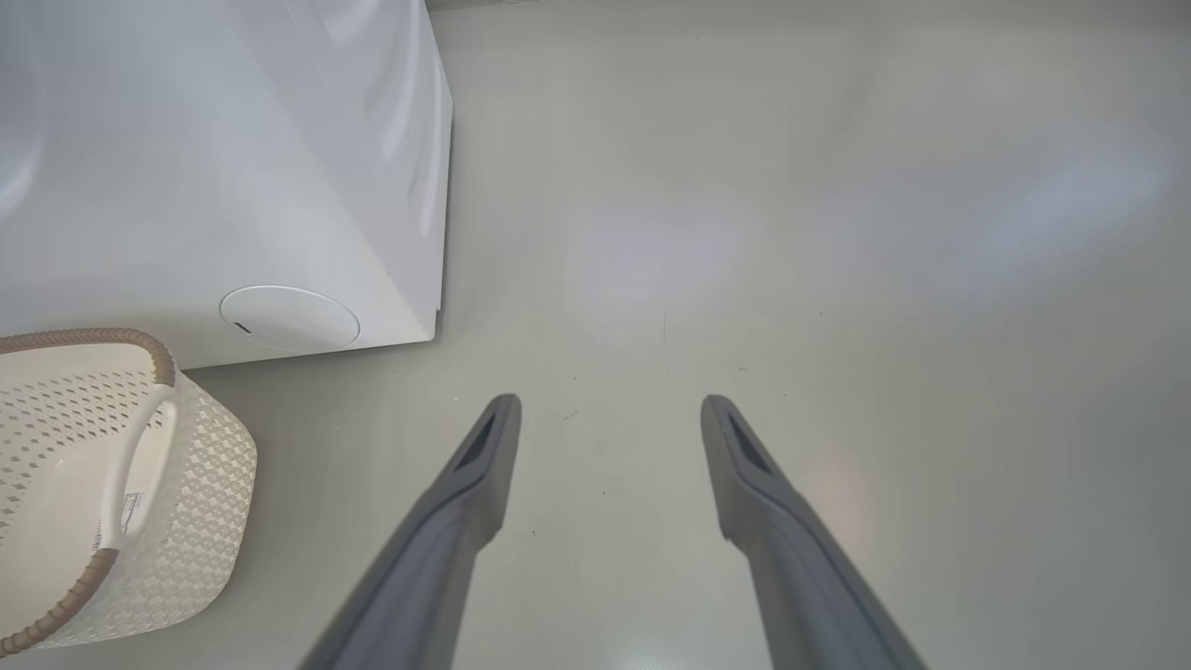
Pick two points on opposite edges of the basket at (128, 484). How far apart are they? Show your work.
True size ≈ 20.7 cm
Opposite edges: (128, 329), (128, 636)
Size in pixels = 636 − 329 = 307 px
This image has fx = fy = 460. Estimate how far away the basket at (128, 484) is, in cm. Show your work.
Depth = focal length × true size ÷ size in pixels = 460 × 20.7 ÷ 307 = 31.0 cm
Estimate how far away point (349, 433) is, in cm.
42.1
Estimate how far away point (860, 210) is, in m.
0.551
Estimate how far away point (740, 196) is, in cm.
56.9
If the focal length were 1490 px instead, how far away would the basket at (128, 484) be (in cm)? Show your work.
Depth = focal length × true size ÷ size in pixels = 1490 × 20.7 ÷ 307 = 100.5 cm
